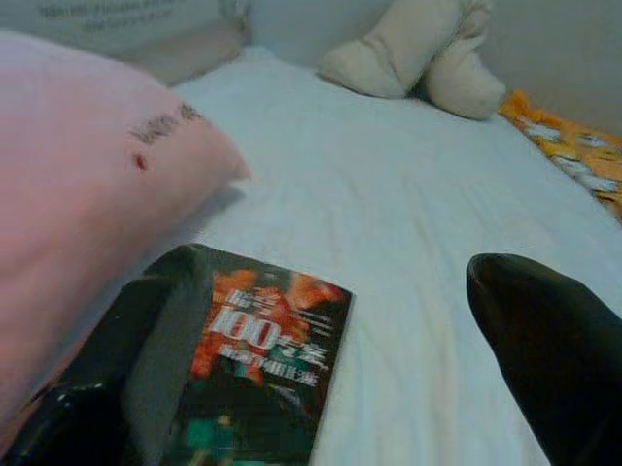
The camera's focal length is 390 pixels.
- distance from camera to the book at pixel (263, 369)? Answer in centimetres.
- Close to 24.9 cm.
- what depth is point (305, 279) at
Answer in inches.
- Estimated at 13.1 in.
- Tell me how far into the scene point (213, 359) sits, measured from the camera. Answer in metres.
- That's 0.247 m.
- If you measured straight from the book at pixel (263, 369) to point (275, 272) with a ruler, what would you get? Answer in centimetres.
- I'd say 9.5 cm.
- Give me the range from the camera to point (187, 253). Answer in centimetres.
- That's 9.2 cm.
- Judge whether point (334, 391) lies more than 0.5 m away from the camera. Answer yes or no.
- No
